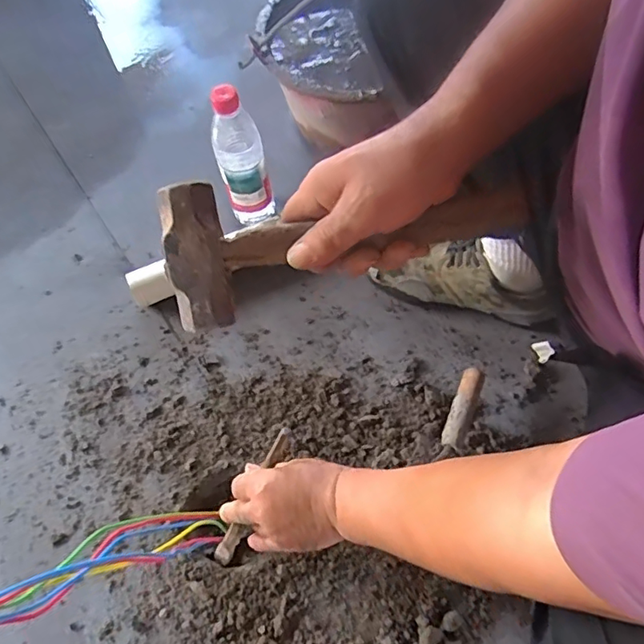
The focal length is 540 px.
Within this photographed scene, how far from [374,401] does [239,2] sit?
887 millimetres

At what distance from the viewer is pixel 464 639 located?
1.870ft

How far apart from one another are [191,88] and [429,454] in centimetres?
76.4

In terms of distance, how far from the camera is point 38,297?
78.6 cm

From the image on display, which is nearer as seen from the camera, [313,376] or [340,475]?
[340,475]

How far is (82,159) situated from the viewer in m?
0.899

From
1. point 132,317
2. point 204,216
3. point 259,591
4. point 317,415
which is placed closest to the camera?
point 204,216

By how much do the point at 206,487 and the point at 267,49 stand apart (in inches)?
23.60

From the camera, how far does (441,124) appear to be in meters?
0.339

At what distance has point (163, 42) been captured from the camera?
1.040 meters

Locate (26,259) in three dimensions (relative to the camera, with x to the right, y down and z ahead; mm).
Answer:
(-451, -96, 825)

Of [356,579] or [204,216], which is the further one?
[356,579]

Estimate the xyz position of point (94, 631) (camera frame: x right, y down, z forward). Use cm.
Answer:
(-24.9, 34.0, 59.2)

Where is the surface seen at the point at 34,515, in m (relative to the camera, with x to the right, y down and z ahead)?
(-0.346, 0.232, 0.648)

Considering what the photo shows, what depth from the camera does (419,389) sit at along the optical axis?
2.279 ft

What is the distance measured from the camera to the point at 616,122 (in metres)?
0.267

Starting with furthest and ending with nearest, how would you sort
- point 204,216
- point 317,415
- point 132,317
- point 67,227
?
point 67,227
point 132,317
point 317,415
point 204,216

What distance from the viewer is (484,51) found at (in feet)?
1.138

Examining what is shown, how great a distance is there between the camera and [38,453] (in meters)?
0.682

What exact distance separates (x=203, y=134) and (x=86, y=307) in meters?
0.354

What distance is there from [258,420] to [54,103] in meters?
0.709

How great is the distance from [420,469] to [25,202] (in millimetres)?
782
